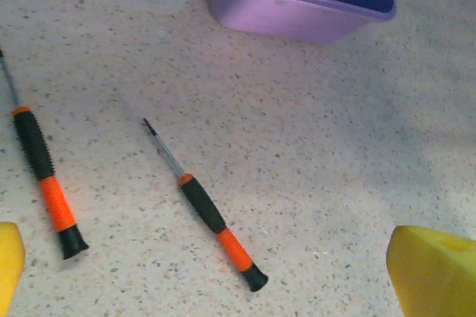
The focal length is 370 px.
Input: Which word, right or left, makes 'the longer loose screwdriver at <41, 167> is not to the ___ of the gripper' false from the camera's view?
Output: left
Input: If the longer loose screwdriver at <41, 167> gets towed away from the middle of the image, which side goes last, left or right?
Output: right
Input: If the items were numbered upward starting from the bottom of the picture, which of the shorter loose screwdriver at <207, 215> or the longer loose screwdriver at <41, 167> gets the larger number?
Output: the longer loose screwdriver
